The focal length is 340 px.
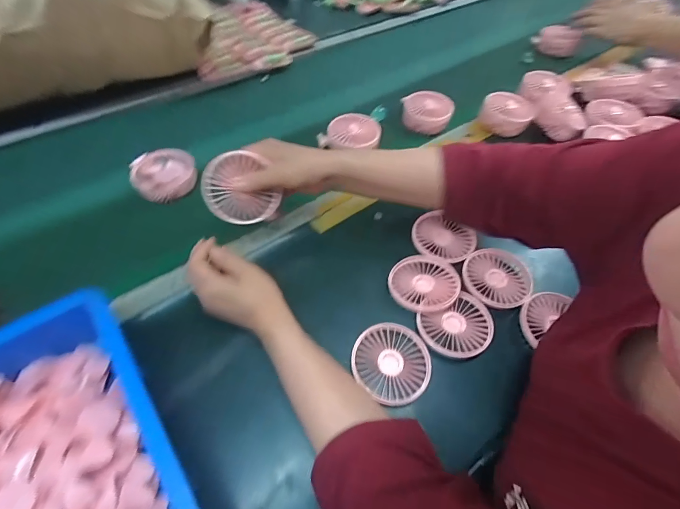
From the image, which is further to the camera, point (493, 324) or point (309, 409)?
point (493, 324)

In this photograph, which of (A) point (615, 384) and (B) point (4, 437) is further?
(B) point (4, 437)

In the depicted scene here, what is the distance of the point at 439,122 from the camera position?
0.62m

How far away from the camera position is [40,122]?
629 millimetres

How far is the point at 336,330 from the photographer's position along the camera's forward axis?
427 mm

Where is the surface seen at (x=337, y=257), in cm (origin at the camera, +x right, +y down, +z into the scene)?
(-0.4, 0.4, 48.3)

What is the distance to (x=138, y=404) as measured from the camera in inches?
11.68

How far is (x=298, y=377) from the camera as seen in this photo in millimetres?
343

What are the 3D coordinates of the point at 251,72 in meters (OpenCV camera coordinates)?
(-0.194, -0.401, 0.749)

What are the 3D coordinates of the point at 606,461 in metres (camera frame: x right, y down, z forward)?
(0.150, 0.117, 0.192)

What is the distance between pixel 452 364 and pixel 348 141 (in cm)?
38.4

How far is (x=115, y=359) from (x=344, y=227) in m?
0.32

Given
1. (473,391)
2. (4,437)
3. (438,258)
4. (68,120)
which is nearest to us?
(4,437)

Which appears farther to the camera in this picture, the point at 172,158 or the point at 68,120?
the point at 68,120

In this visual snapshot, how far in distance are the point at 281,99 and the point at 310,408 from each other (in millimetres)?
652

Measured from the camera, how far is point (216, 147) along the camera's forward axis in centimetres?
67.0

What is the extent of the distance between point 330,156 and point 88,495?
392 mm

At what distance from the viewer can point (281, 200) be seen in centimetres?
43.3

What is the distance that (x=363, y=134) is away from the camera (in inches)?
23.05

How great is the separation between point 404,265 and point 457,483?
0.849ft

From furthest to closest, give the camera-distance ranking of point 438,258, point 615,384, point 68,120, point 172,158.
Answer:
point 68,120
point 172,158
point 438,258
point 615,384

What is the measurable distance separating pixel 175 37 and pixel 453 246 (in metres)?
0.64

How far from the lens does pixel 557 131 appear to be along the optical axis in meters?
0.61
